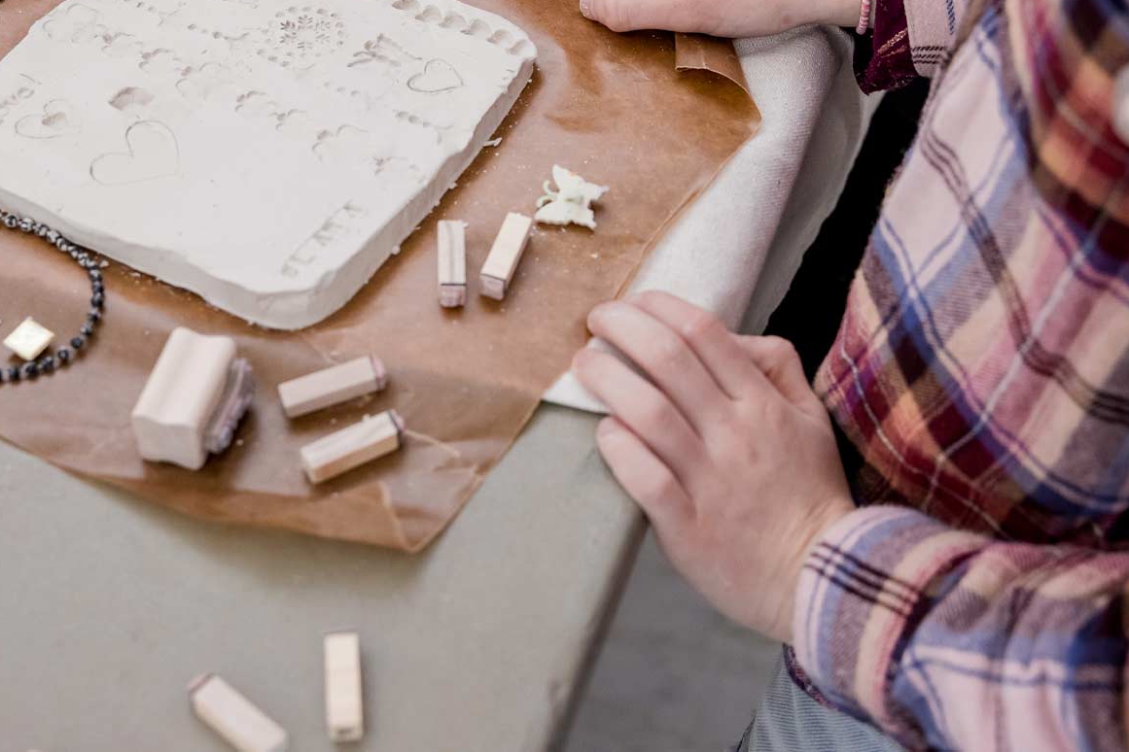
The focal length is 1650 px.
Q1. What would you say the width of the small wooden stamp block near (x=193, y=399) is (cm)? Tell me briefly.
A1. roughly 3.3 cm

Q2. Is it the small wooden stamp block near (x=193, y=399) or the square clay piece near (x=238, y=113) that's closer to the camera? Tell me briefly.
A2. The small wooden stamp block, it seems.

